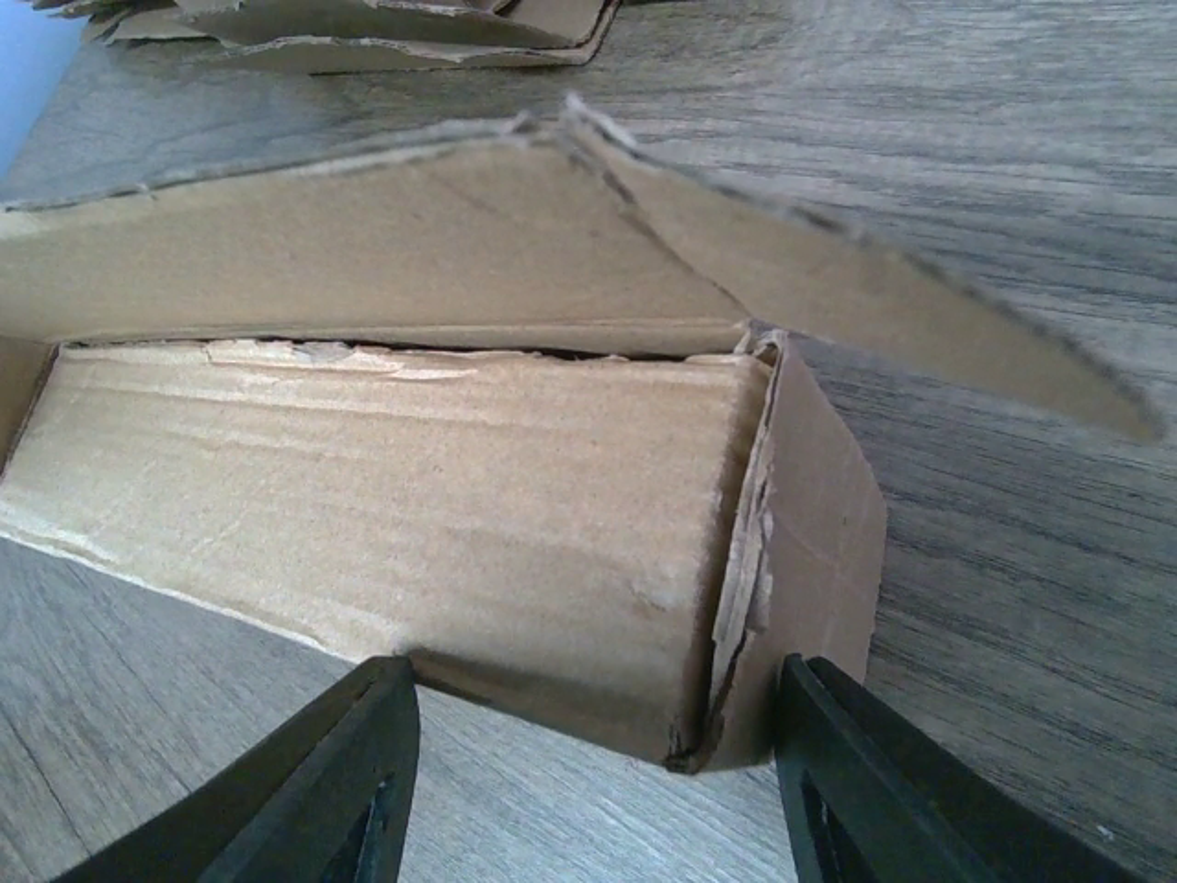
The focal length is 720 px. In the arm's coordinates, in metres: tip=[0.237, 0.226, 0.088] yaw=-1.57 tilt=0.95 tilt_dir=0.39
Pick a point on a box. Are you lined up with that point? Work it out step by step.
Box: pixel (622, 506)
Spot straight below the gripper: (596, 700)
Offset right in the picture ≈ 0.010 m
Offset up in the picture ≈ 0.022 m
Picture right, in the arm's axes = (cos(yaw), sin(yaw)) = (cos(-1.57), sin(-1.57)) = (0.001, -1.000)
Picture up, in the arm's axes = (-sin(yaw), cos(yaw)) = (1.000, 0.001)
Move = offset right × picture right + offset up × picture up = 0.010 × (0.001, -1.000) + 0.022 × (1.000, 0.001) = (0.022, -0.010) m
Target = tip + move = (0.237, 0.226) + (0.022, -0.010) = (0.259, 0.216) m
Distance to move = √(0.022² + (-0.010)²) = 0.024 m
Lined up (within 0.02 m)? 0.024 ≥ 0.02, so no
